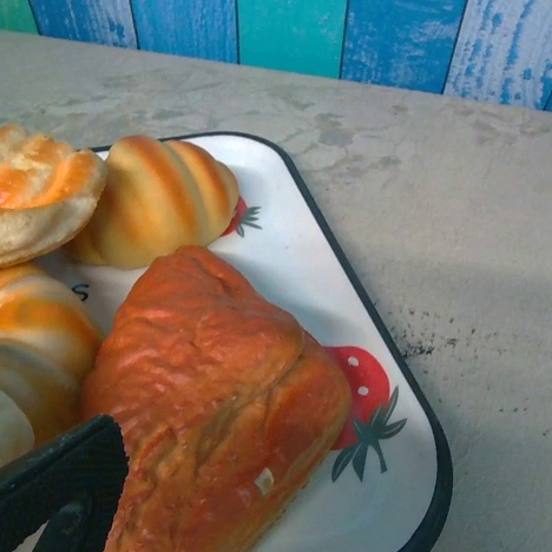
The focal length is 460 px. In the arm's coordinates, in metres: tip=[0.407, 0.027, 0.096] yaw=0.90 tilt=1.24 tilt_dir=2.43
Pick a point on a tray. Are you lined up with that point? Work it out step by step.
Tray: at (372, 507)
Going straight down, the gripper lands at: (322, 544)
Error right in the image ≈ 0.017 m
Error up in the image ≈ 0.012 m
Image right, in the arm's axes = (cos(yaw), sin(yaw)) = (cos(0.90), sin(0.90)) = (0.622, 0.783)
Image up, in the arm's axes = (-sin(yaw), cos(yaw)) = (-0.783, 0.622)
Move = error right * image right + error up * image up = 0.017 * (0.622, 0.783) + 0.012 * (-0.783, 0.622) = (0.001, 0.021) m
Target = tip + move = (0.407, 0.027) + (0.001, 0.021) = (0.408, 0.048) m
Distance to move = sqrt(0.001^2 + 0.021^2) = 0.021 m
Lined up (within 0.02 m)? 0.021 >= 0.02, so no
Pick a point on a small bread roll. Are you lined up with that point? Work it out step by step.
Small bread roll: at (170, 197)
Going straight down, the gripper lands at: (322, 544)
Error right in the image ≈ -0.078 m
Error up in the image ≈ 0.134 m
Image right, in the arm's axes = (cos(yaw), sin(yaw)) = (cos(0.90), sin(0.90)) = (0.622, 0.783)
Image up, in the arm's axes = (-sin(yaw), cos(yaw)) = (-0.783, 0.622)
Move = error right * image right + error up * image up = -0.078 * (0.622, 0.783) + 0.134 * (-0.783, 0.622) = (-0.153, 0.022) m
Target = tip + move = (0.407, 0.027) + (-0.153, 0.022) = (0.254, 0.049) m
Distance to move = sqrt((-0.153)^2 + 0.022^2) = 0.155 m
Lined up (within 0.02 m)? 0.155 >= 0.02, so no
